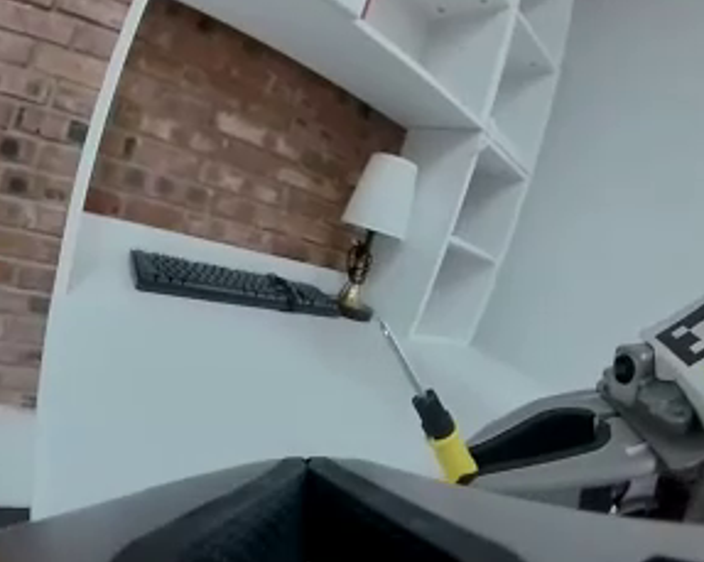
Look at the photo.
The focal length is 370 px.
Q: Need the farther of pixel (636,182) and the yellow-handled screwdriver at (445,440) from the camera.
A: Pixel (636,182), it's more distant.
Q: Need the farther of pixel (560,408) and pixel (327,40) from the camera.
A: Pixel (327,40), it's more distant.
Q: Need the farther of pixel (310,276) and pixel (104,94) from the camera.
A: Pixel (310,276), it's more distant.
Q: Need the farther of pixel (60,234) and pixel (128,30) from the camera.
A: Pixel (60,234), it's more distant.
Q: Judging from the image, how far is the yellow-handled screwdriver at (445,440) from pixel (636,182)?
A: Around 1.267 metres.
